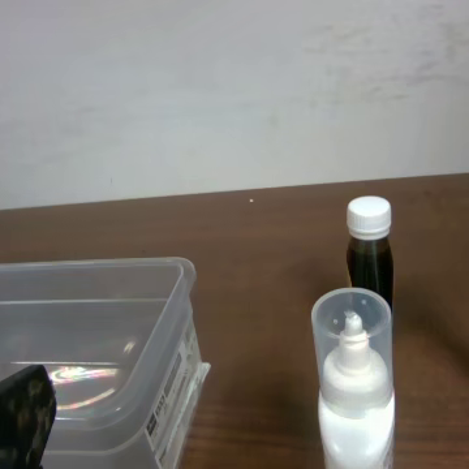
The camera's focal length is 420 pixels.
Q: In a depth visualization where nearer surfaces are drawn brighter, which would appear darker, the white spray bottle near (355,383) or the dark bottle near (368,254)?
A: the dark bottle
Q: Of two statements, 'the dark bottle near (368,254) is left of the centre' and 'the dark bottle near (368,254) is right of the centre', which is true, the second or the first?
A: the second
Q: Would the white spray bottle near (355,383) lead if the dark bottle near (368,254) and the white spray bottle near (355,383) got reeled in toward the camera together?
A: yes
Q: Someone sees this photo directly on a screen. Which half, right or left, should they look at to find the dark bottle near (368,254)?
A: right
